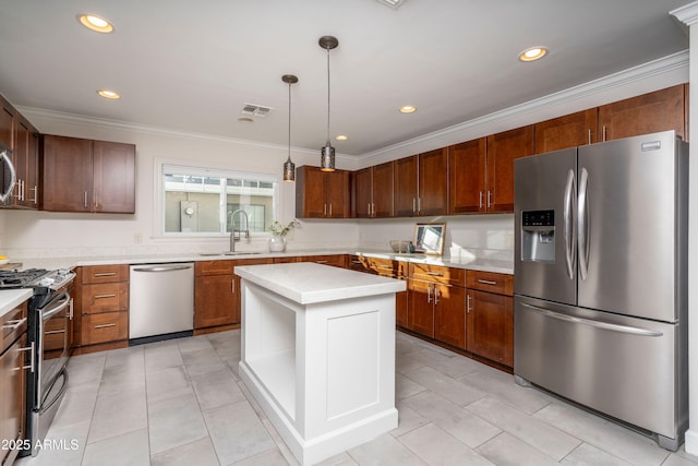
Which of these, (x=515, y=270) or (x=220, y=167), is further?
(x=220, y=167)

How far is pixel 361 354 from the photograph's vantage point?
6.62 feet

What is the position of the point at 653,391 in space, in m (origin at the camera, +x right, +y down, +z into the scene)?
(1.76, 0.91, 1.96)

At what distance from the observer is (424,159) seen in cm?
408

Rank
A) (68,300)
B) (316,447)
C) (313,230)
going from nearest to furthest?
(316,447), (68,300), (313,230)

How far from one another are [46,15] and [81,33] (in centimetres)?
19

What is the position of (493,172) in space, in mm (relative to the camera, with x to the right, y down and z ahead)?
(1393, -578, 3275)

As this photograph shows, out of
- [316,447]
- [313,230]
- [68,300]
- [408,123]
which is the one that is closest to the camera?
[316,447]

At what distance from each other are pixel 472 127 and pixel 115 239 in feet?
14.4

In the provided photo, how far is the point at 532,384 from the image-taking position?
8.79 ft

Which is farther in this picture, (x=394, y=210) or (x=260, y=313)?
(x=394, y=210)

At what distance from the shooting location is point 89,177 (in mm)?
3562

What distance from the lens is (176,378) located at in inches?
112

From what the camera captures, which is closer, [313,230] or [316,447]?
[316,447]

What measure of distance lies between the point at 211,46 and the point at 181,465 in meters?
2.54

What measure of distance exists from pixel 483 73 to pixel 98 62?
2931mm

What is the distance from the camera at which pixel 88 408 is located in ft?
7.71

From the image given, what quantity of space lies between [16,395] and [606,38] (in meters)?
4.00

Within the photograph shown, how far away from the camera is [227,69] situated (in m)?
2.63

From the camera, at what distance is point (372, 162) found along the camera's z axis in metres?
5.65

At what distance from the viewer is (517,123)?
11.5 ft

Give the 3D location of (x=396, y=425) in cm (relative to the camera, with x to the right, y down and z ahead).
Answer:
(30, 121, 214)

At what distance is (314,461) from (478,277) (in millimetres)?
2044
